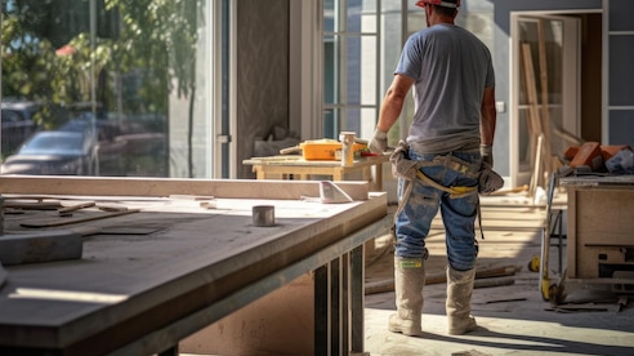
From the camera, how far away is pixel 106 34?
878cm

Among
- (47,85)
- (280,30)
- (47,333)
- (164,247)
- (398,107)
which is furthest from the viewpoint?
(280,30)

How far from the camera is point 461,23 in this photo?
49.9 ft

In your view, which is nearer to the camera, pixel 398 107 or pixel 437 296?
pixel 398 107

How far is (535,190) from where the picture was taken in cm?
1398

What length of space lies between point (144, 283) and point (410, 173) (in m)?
3.33

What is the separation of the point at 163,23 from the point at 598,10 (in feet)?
25.4

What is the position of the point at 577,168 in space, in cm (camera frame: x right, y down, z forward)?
(158, -6, 661)

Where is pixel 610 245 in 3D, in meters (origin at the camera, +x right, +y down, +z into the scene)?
(1.75, 0.40, 6.53)

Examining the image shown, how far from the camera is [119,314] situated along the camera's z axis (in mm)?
2043

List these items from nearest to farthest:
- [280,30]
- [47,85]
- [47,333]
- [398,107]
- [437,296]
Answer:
[47,333] → [398,107] → [437,296] → [47,85] → [280,30]

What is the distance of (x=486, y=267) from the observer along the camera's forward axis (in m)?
7.73

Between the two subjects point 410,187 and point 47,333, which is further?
point 410,187

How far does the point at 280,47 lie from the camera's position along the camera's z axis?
9.68 m

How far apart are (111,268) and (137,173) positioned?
20.5 ft

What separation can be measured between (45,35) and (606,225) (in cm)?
390

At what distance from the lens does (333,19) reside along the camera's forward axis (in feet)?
32.6

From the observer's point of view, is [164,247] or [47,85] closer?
[164,247]

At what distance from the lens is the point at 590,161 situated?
673cm

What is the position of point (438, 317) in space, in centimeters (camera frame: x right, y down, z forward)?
(67, 77, 607)

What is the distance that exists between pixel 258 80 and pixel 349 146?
7.61 ft

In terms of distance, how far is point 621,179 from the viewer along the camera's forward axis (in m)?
6.28

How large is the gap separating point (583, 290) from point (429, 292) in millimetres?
975
